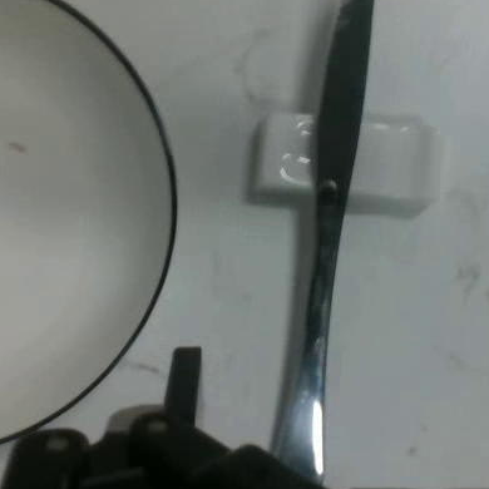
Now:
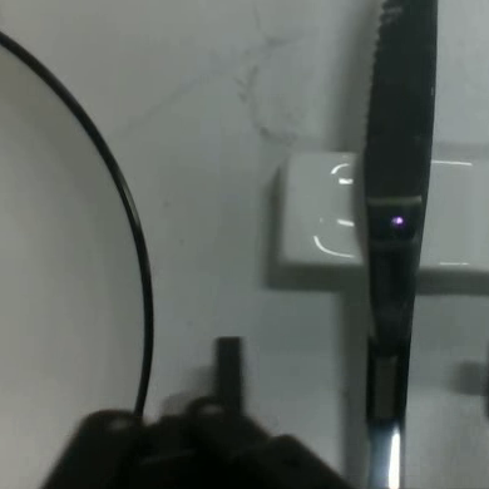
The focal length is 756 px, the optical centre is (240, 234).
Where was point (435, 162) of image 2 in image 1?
[363, 125]
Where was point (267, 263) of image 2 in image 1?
[248, 187]
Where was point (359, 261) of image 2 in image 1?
[310, 188]
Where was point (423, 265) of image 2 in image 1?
[351, 192]
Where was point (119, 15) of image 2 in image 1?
[152, 5]
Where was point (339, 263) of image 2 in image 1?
[296, 189]
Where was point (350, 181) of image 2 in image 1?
[309, 133]
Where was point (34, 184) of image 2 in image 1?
[89, 121]
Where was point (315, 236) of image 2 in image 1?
[282, 169]
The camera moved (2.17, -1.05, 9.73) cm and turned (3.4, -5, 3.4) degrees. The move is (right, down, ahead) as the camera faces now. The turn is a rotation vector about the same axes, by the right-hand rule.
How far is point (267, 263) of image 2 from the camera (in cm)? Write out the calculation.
In image 1: (248, 187)
Lens distortion: small
Without the rotation = (248, 187) rotated by (-3.4, 5, -3.4) degrees = (313, 229)
Disparity in x = 313 - 267 = 46 px
Pixels from centre = 313 - 240 = 73 px
Depth = (focal length * move right - pixels from centre * move ahead) / disparity = (756 * 2.17 - 73 * 9.73) / 46 = (1640.52 - 710.29) / 46 = 930.23 / 46 = 20.2 cm
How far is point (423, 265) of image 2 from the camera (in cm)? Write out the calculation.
In image 1: (351, 192)
Lens distortion: small
Without the rotation = (351, 192) rotated by (-3.4, 5, -3.4) degrees = (418, 228)
Disparity in y = 228 - 265 = -37 px
Pixels from centre = 228 - 234 = -6 px
Depth = (focal length * move down - pixels from centre * move ahead) / disparity = (756 * (-1.05) - (-6) * 9.73) / (-37) = (-793.8 - (-58.38)) / (-37) = -735.42 / (-37) = 19.9 cm
